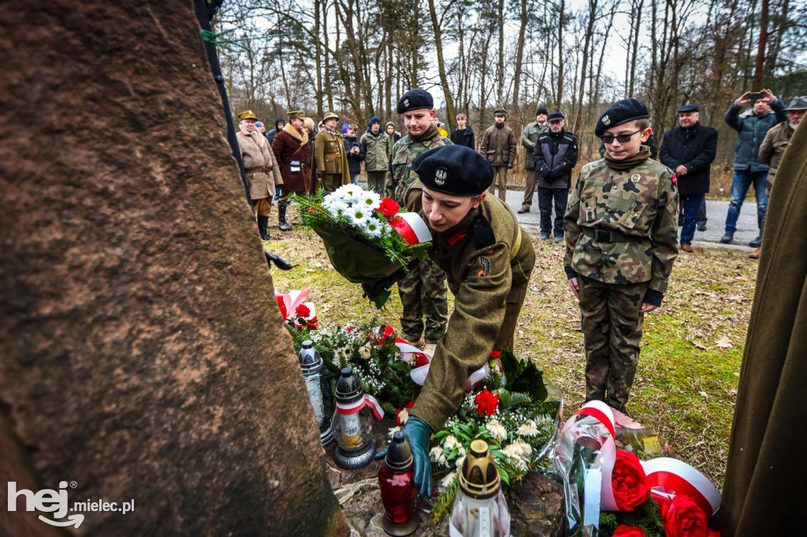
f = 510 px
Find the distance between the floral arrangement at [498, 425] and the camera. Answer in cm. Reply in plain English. The floral arrangement at [498, 425] lies at roughly 135.6 centimetres from the camera.
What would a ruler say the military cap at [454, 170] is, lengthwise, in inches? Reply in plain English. At full length, the military cap at [454, 170] measures close to 9.6 inches.
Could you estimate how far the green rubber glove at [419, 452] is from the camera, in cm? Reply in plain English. The camera sees the green rubber glove at [419, 452] at a depth of 127.2 centimetres.
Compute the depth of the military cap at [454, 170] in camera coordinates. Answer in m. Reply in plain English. The military cap at [454, 170] is at a depth of 1.499 metres.
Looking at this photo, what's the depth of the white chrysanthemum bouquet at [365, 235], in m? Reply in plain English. The white chrysanthemum bouquet at [365, 235] appears at a camera distance of 1.486 metres.
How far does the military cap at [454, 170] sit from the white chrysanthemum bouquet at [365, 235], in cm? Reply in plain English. Measured point to point, the white chrysanthemum bouquet at [365, 235] and the military cap at [454, 170] are 32.5 centimetres apart.
